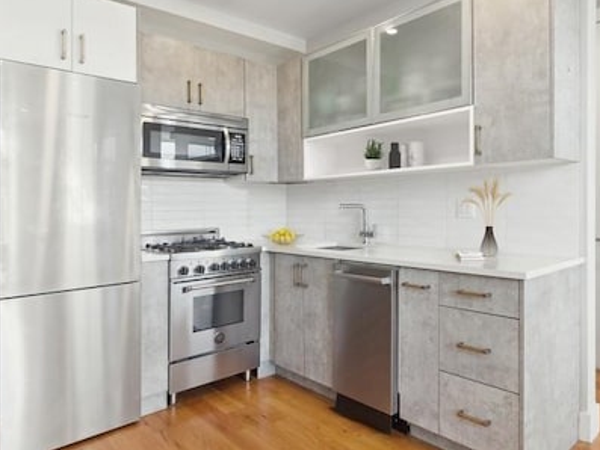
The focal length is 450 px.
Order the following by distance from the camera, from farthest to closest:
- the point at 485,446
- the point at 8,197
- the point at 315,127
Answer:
1. the point at 315,127
2. the point at 8,197
3. the point at 485,446

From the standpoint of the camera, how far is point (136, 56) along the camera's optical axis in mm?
2841

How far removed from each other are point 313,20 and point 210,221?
1.82 meters

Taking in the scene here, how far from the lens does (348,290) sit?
9.01ft

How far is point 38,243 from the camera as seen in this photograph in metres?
2.50

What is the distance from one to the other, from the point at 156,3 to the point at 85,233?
1.65m

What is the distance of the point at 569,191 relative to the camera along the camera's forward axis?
2279 mm

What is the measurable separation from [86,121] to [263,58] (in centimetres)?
197

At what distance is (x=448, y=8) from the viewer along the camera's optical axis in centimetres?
244

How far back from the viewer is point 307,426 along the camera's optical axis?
8.86 ft

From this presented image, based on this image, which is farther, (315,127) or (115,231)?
(315,127)

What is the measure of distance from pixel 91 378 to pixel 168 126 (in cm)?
162

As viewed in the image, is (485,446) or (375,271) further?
(375,271)

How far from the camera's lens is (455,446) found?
2292 mm

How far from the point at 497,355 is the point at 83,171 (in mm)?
2338

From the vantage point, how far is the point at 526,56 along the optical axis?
208 centimetres

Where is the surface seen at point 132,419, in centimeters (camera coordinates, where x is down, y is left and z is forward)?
(112, 96, 285)

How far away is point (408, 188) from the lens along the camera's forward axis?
3.18m

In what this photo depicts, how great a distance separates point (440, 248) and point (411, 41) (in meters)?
1.36

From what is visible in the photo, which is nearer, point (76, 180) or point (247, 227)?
point (76, 180)

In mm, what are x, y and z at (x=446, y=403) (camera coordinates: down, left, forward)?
(882, -733, 2226)

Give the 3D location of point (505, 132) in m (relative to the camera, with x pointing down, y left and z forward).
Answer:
(-0.48, -1.06, 2.19)

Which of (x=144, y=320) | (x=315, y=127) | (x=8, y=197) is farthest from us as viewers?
(x=315, y=127)
